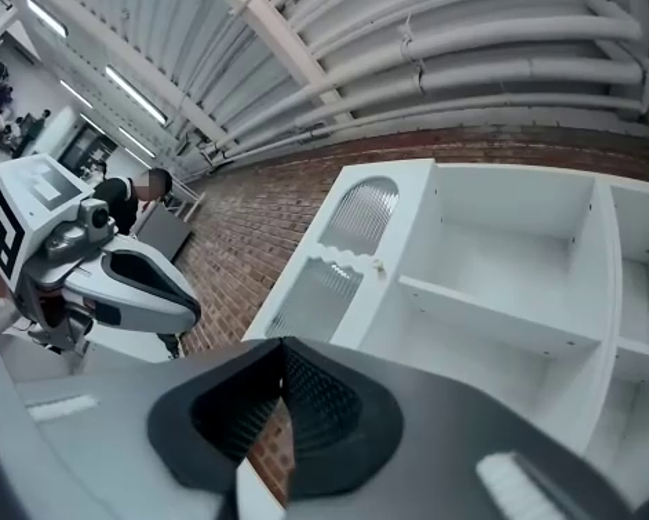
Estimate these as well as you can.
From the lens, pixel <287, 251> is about 117.6 cm away.
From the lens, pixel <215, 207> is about 227.2 cm away.
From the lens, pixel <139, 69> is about 139.4 cm away.
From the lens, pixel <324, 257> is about 56.7 cm away.
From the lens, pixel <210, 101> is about 200.3 cm away.
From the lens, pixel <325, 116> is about 123.2 cm away.
